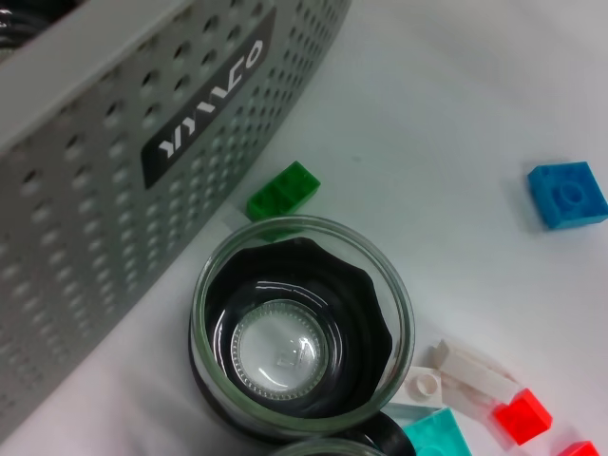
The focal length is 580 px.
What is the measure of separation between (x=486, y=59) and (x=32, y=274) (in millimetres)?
289

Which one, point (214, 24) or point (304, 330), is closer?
point (214, 24)

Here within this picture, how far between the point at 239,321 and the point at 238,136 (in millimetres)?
78

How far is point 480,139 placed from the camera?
0.308 meters

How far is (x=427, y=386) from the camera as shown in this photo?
22.9 centimetres

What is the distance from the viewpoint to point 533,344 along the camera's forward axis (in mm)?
261

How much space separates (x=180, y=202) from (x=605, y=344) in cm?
20.8

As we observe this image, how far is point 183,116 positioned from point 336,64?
183 millimetres

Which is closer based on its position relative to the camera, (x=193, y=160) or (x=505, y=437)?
(x=193, y=160)

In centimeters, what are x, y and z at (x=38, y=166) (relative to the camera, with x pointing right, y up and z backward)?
(-4.4, 1.1, -10.0)

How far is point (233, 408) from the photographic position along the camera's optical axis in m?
0.179

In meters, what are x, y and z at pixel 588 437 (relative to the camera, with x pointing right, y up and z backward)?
(0.123, -0.087, -0.247)

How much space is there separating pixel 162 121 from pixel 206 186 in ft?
0.221

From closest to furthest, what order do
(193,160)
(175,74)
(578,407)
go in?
(175,74) → (193,160) → (578,407)

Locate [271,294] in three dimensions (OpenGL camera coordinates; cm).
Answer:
(-1.1, -2.5, -23.4)

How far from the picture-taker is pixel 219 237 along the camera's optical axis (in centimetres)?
25.0

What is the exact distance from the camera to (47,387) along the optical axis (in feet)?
0.619

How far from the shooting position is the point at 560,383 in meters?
0.255

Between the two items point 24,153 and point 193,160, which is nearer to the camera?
point 24,153

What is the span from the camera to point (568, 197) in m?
0.290

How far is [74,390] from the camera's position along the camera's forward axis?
0.211 metres

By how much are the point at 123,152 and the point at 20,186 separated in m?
0.029

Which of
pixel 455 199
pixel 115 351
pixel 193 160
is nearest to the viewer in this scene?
pixel 193 160
